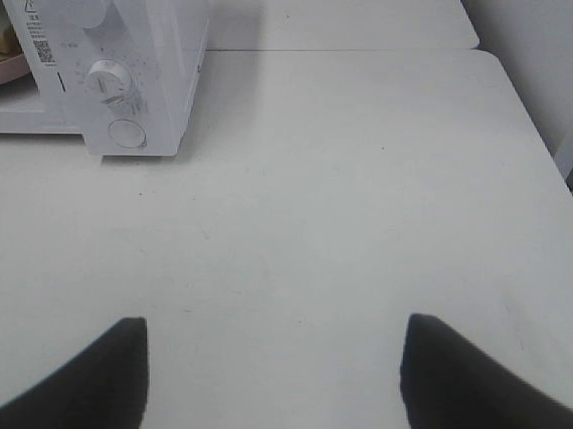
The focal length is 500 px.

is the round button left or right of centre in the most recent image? left
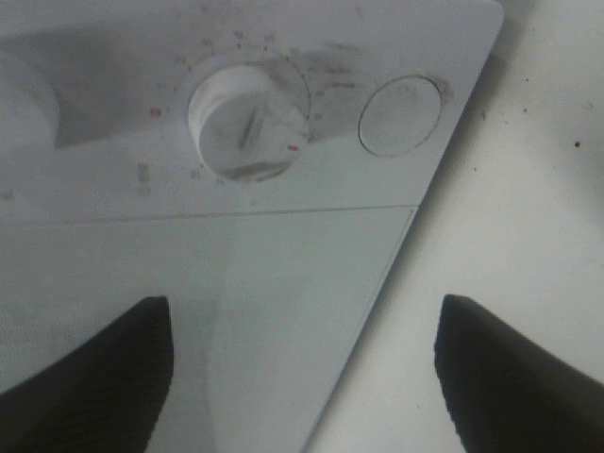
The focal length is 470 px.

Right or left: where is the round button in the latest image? right
